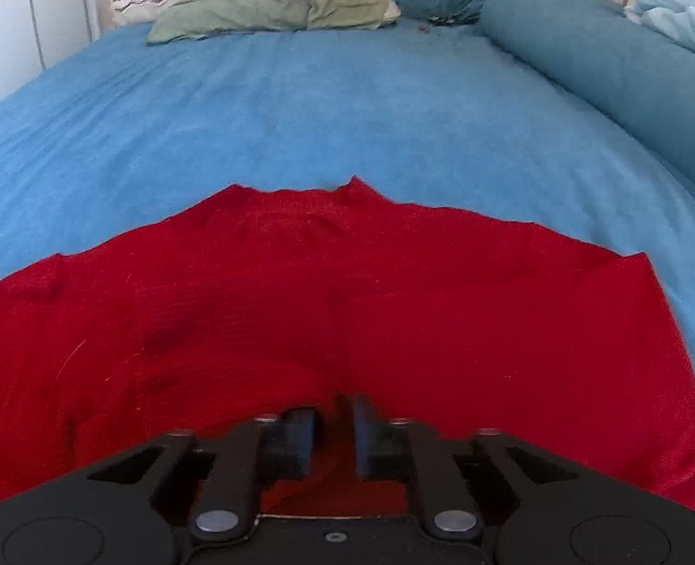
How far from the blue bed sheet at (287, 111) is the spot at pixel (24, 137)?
38.2 cm
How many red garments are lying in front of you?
One
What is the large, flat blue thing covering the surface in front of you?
A bed sheet or cover
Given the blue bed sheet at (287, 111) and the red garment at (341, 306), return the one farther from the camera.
The blue bed sheet, I'd say.
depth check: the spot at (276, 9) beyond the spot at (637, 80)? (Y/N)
Y
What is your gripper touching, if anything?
It seems to be touching the red garment
